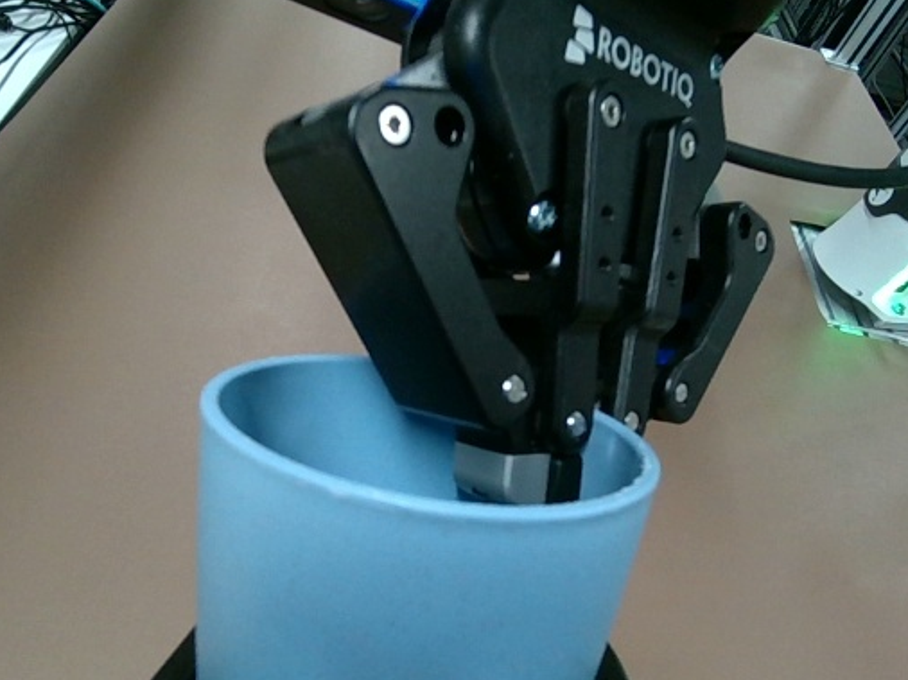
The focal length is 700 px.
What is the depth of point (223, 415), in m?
0.113
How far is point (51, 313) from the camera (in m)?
0.584
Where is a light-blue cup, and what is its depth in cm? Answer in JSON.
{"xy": [399, 639], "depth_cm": 10.0}
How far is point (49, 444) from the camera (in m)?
0.515
